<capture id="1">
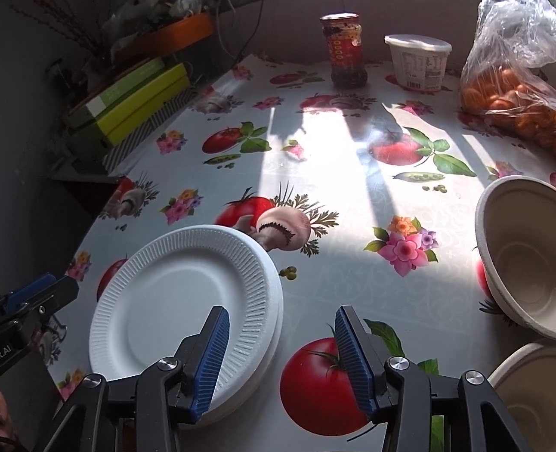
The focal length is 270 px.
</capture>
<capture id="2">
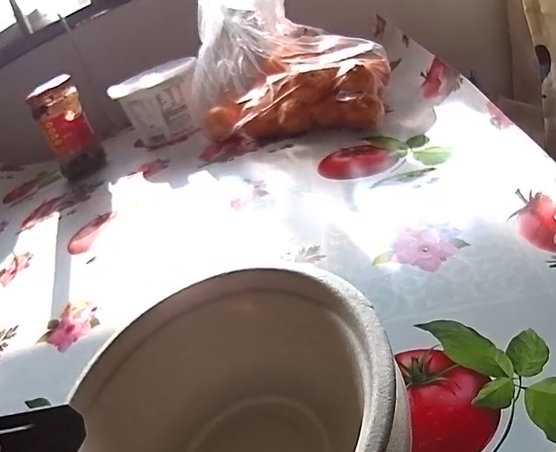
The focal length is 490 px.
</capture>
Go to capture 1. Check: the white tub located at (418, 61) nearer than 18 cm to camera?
No
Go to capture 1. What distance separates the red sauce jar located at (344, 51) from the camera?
36.0 cm
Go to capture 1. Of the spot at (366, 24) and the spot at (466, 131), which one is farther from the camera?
The spot at (366, 24)
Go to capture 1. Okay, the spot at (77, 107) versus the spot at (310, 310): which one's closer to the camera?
The spot at (310, 310)
